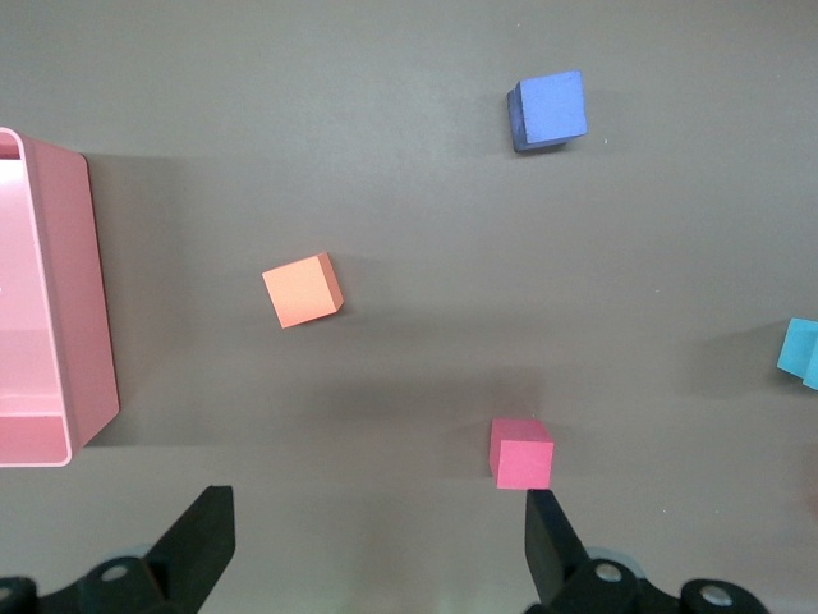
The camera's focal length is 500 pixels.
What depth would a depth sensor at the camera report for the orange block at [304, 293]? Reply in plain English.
The depth is 499 millimetres.
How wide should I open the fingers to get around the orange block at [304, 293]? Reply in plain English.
70 millimetres
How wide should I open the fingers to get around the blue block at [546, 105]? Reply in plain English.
71 millimetres
